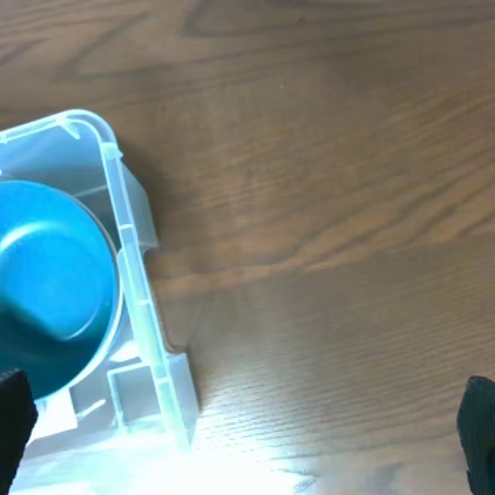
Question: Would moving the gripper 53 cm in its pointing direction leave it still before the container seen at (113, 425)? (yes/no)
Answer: No

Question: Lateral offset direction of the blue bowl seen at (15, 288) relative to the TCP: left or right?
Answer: Left

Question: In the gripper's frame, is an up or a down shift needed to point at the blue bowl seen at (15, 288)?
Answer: Down

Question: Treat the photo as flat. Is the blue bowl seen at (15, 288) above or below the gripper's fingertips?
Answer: Above

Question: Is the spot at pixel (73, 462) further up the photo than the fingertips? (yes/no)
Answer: No

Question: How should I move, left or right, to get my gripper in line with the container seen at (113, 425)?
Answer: Left

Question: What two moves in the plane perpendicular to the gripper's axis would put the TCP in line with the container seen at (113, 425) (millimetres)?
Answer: Left 119 mm, down 252 mm

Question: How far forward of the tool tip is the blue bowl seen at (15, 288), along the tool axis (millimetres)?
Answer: About 271 mm

